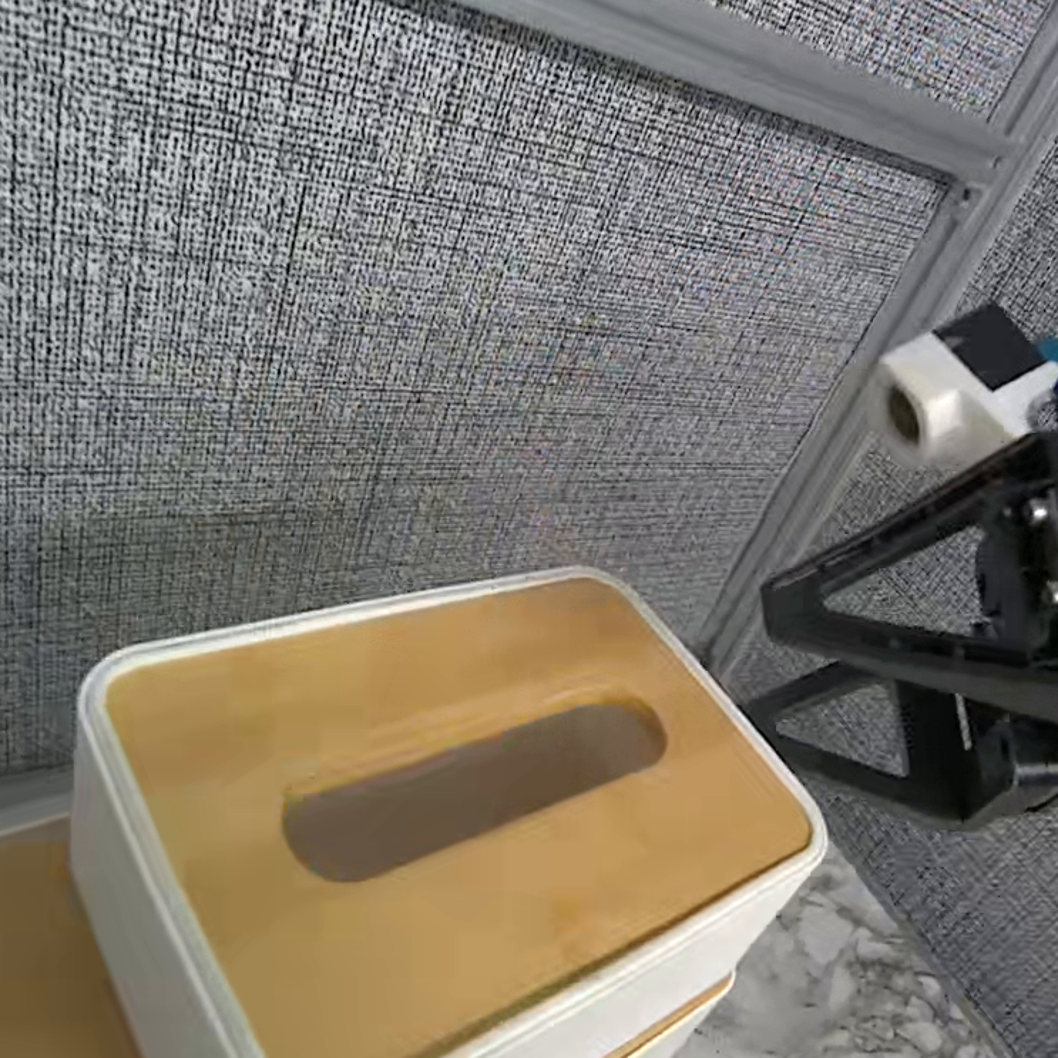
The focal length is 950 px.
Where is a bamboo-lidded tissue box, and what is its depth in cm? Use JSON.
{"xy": [439, 825], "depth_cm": 23.0}
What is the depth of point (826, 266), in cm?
70.1
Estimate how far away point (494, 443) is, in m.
0.652
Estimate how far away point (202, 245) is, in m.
0.462
